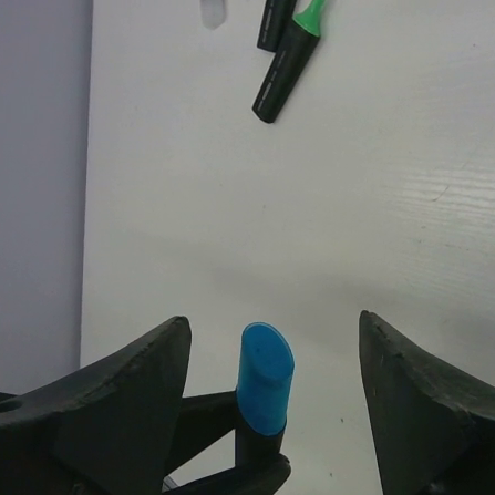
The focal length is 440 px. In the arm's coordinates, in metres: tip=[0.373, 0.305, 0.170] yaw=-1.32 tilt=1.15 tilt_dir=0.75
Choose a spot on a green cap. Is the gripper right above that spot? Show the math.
Green cap: at (307, 20)
Where the gripper would land: (459, 309)
Error right in the image ~ -0.087 m
Error up in the image ~ 0.196 m
Image right, in the arm's axes = (cos(yaw), sin(yaw)) = (cos(-1.32), sin(-1.32)) = (0.248, -0.969)
Image up, in the arm's axes = (-sin(yaw), cos(yaw)) = (0.969, 0.248)
Move = error right * image right + error up * image up = -0.087 * (0.248, -0.969) + 0.196 * (0.969, 0.248) = (0.168, 0.133) m
Goal = tip + move = (0.373, 0.305) + (0.168, 0.133) = (0.541, 0.438) m
Length of the move = sqrt(0.168**2 + 0.133**2) = 0.214 m
Lined up (within 0.02 m)? 0.214 >= 0.02, so no
